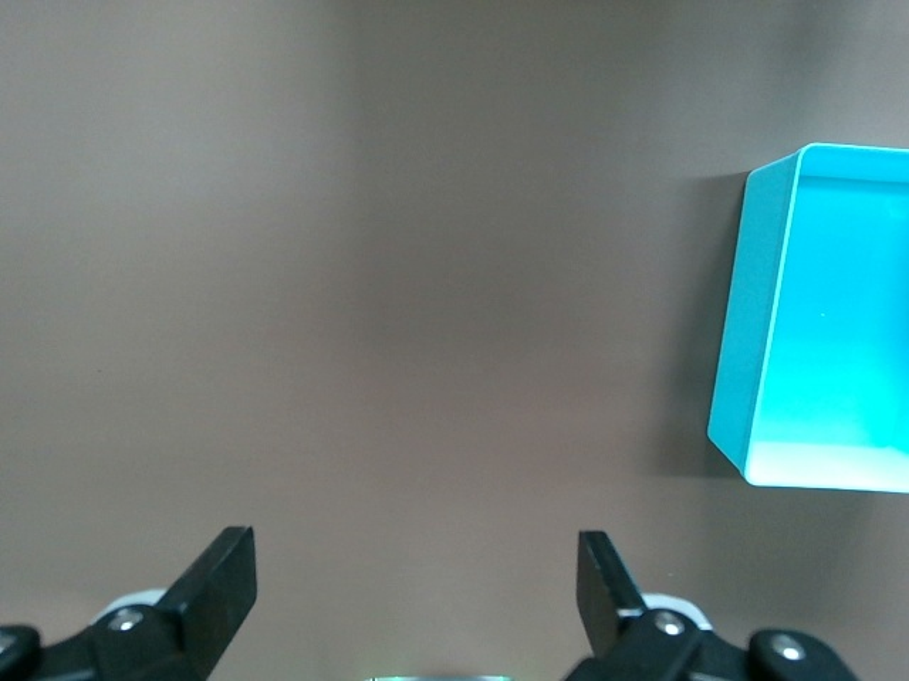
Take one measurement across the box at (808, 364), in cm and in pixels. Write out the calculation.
Actual span ~ 33.2 cm
Endpoints: (808, 146), (808, 487)
Span in pixels = 487 - 146 = 341 px
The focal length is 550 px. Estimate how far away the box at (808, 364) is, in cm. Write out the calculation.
Distance from the camera = focal length * actual span / span in pixels = 550 * 33.2 / 341 = 53.5 cm
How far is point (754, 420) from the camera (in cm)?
52.6
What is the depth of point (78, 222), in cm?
56.9
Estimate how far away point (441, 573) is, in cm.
65.8
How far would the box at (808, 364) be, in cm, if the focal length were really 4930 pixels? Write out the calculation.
Distance from the camera = focal length * actual span / span in pixels = 4930 * 33.2 / 341 = 480.0 cm
